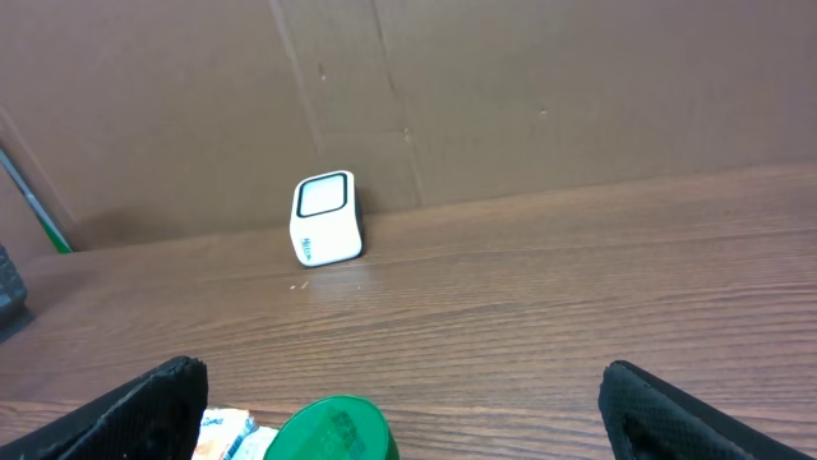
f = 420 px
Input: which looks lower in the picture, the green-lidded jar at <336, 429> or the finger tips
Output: the green-lidded jar at <336, 429>
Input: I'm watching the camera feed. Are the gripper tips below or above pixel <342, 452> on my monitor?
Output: above
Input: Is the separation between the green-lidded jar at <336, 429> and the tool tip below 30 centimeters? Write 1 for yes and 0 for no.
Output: 1
